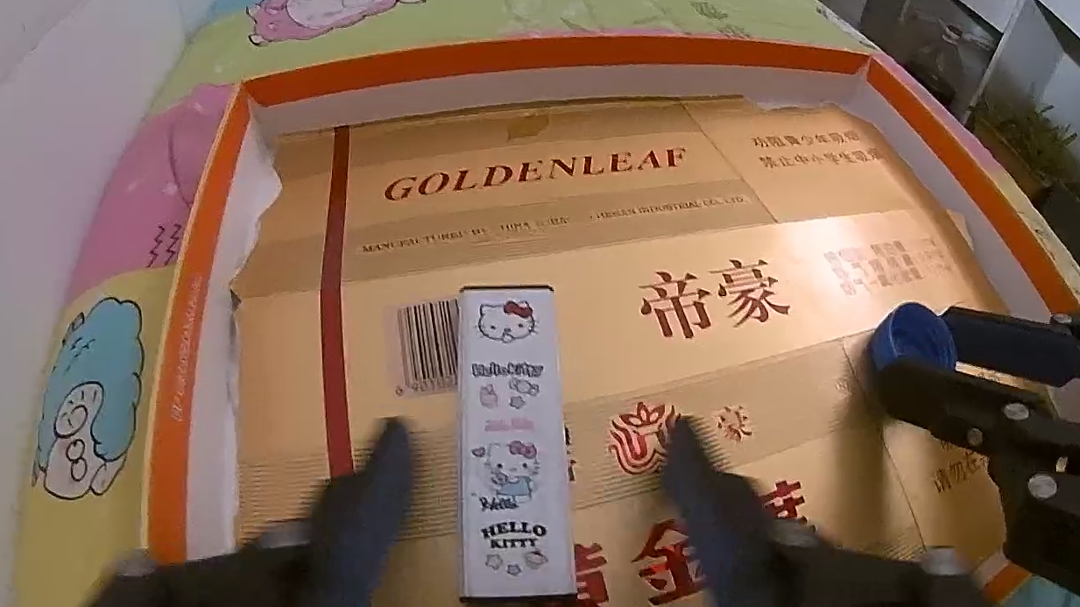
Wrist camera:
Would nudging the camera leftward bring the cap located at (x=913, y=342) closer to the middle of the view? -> No
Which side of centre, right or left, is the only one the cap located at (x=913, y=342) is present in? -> Right
